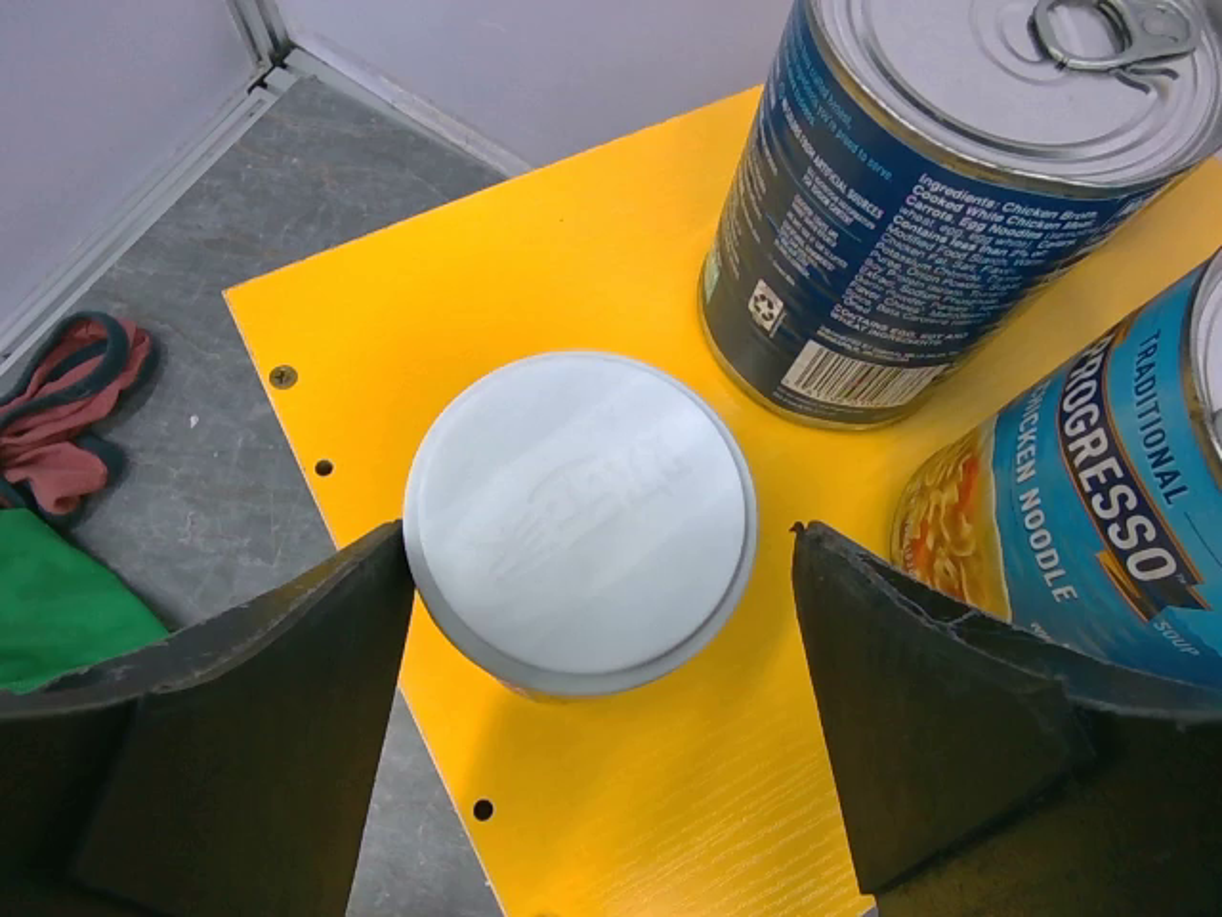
If the photo were rotated 90 degrees clockwise, which would be further left: the blue-labelled can located at (x=948, y=148) or the short white-lidded can located at (x=579, y=511)? Format: JSON
=> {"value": "the short white-lidded can"}
If sunlight bounced off a mirror at the short white-lidded can located at (x=579, y=511) and landed on the blue-labelled can located at (x=948, y=148), which way in the frame would the reflected light travel, left or right? Format: JSON
=> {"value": "right"}
Going by the picture, should the green cloth located at (x=69, y=616) be shifted right or left to make it less off-centre? Format: JSON
=> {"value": "right"}
If the short white-lidded can located at (x=579, y=511) and the blue-labelled can located at (x=948, y=148) traded places, would the short white-lidded can located at (x=579, y=511) end up to the left or right of the blue-labelled can located at (x=948, y=148)? Format: JSON
=> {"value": "right"}
